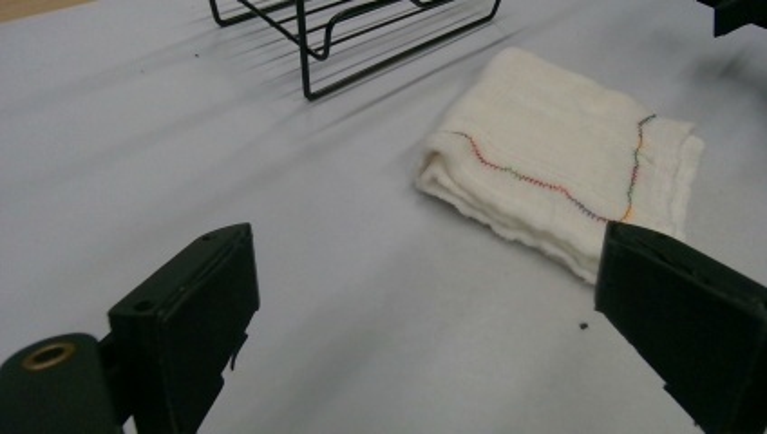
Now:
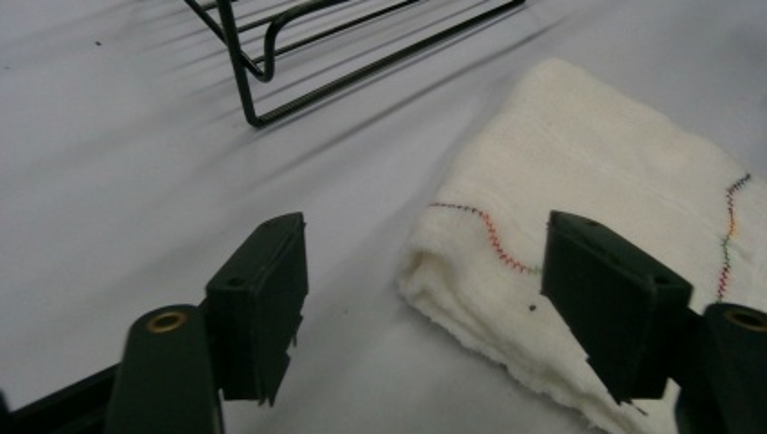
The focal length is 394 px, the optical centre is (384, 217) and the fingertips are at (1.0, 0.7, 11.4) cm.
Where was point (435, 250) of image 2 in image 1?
[438, 150]
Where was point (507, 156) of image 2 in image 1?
[482, 105]
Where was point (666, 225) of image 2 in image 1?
[594, 143]
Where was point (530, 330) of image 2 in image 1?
[504, 198]
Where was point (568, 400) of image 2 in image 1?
[532, 242]
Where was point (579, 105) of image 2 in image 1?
[531, 75]
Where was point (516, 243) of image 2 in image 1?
[491, 153]
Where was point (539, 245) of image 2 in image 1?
[506, 154]
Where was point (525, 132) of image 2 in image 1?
[494, 92]
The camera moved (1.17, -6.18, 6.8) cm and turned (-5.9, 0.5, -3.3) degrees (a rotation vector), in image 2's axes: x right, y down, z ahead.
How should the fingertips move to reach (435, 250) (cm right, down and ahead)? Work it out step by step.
In image 1: (438, 150)
Lens distortion: small
Corrected for the turn = (438, 150) rotated by (5.9, -0.5, 3.3) degrees = (441, 111)
Shift in y = 111 - 250 = -139 px
Pixels from centre = 111 - 217 = -106 px
Depth = (focal length * move down - pixels from centre * move ahead) / shift = (394 * (-6.18) - (-106) * 6.8) / (-139) = (-2434.92 - (-720.8)) / (-139) = -1714.12 / (-139) = 12.3 cm
Right of the camera = (x - centre x) * depth / focal length = (435 - 384) * 12.3 / 394 = 1.6 cm
Down from the camera = (y - centre y) * depth / focal length = (250 - 217) * 12.3 / 394 = 1.0 cm
Offset = (right, down, depth) - fingertips = (1.6, 1.0, 12.3) - (1.0, 0.7, 11.4) = (0.6, 0.3, 0.9) cm
Between the fingers? maybe
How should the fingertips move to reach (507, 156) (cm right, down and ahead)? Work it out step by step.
In image 1: (482, 105)
Lens distortion: small
Corrected for the turn = (482, 105) rotated by (5.9, -0.5, 3.3) degrees = (489, 66)
Shift in y = 66 - 156 = -90 px
Pixels from centre = 66 - 217 = -151 px
Depth = (focal length * move down - pixels from centre * move ahead) / shift = (394 * (-6.18) - (-151) * 6.8) / (-90) = (-2434.92 - (-1026.8)) / (-90) = -1408.12 / (-90) = 15.6 cm
Right of the camera = (x - centre x) * depth / focal length = (507 - 384) * 15.6 / 394 = 4.9 cm
Down from the camera = (y - centre y) * depth / focal length = (156 - 217) * 15.6 / 394 = -2.4 cm
Offset = (right, down, depth) - fingertips = (4.9, -2.4, 15.6) - (1.0, 0.7, 11.4) = (3.9, -3.1, 4.2) cm
Between the fingers? no
